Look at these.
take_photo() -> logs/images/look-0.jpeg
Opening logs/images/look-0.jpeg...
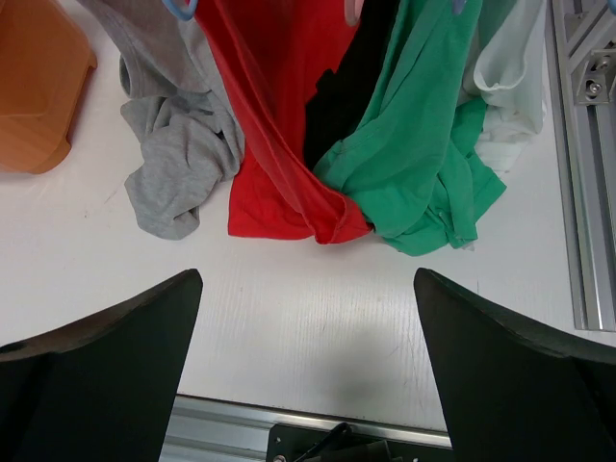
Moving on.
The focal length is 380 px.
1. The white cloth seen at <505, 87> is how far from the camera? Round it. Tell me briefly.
Around 32 cm.
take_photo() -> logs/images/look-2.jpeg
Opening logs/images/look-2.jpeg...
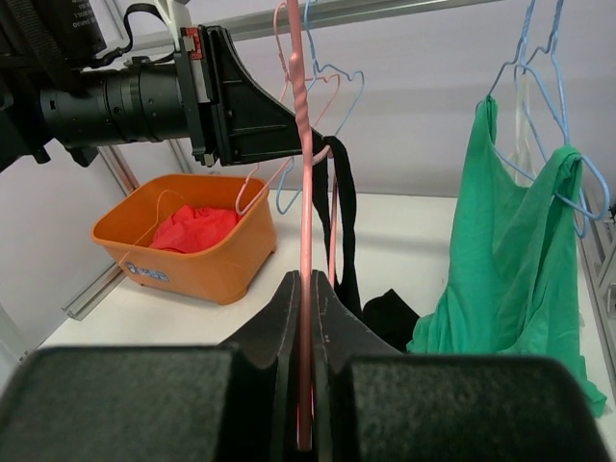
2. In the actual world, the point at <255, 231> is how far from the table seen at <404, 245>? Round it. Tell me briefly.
That's roughly 33 cm.
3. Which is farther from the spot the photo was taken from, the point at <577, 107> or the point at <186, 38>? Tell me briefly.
The point at <577, 107> is more distant.
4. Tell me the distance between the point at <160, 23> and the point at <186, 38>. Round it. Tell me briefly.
It's about 87 cm.
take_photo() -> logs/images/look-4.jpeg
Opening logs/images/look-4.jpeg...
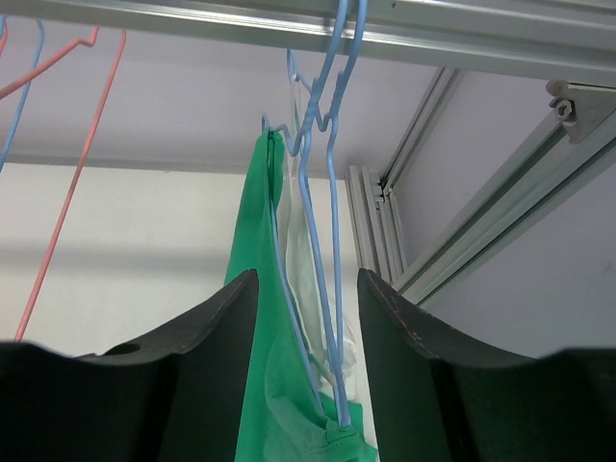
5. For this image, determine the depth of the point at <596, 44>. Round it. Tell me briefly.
About 19 cm from the camera.
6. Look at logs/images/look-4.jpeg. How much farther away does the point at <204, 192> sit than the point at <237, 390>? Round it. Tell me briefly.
Around 59 cm, I think.
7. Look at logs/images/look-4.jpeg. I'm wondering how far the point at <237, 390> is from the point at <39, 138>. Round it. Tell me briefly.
Roughly 74 cm.
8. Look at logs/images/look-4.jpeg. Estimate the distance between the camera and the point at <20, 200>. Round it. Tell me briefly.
Its depth is about 63 cm.
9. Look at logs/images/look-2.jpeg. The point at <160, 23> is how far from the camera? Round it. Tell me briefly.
95 cm.
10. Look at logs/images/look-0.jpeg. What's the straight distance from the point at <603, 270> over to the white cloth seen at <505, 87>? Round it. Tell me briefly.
It's about 21 cm.
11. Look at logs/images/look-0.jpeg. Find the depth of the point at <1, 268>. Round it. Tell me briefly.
50 cm from the camera.
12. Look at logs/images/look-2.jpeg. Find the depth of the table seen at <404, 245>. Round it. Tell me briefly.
Looks like 84 cm.
